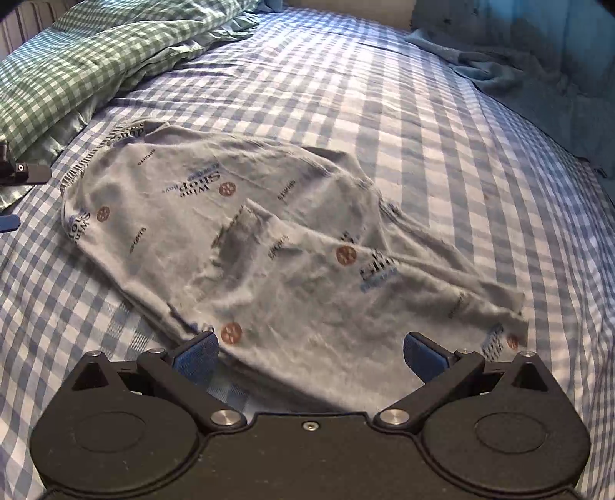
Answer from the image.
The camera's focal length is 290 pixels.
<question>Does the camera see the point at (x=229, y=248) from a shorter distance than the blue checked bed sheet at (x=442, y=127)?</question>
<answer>yes</answer>
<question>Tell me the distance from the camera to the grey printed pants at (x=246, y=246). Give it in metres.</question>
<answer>0.220m from the camera.</answer>
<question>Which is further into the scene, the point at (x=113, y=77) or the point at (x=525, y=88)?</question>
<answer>My answer is the point at (x=525, y=88).</answer>
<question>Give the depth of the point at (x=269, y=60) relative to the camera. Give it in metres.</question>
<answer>Approximately 0.439m.</answer>
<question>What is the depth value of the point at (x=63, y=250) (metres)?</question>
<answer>About 0.217m from the camera.</answer>
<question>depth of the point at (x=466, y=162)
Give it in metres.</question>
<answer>0.360m, roughly.</answer>
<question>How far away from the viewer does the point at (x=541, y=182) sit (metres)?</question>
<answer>The camera is 0.390m from the point at (x=541, y=182).</answer>
